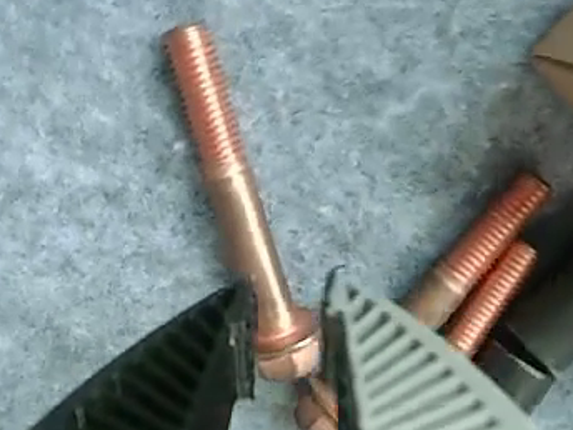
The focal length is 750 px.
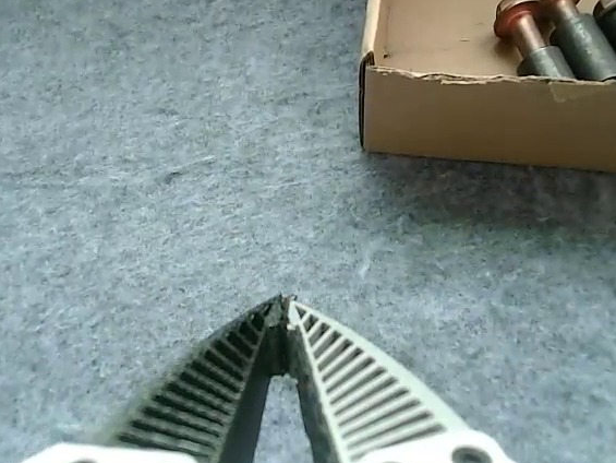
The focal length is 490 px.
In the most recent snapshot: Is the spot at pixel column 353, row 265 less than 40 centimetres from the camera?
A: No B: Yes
B
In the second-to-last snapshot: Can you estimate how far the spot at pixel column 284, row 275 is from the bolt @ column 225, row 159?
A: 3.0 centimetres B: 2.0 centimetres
A
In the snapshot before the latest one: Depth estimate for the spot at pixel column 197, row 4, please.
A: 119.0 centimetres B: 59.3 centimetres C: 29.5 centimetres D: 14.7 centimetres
D
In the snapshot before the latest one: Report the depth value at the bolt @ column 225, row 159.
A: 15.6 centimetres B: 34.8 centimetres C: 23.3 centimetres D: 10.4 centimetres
A
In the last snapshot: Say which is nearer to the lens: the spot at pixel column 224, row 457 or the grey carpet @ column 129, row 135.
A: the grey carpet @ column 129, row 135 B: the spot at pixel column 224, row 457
B
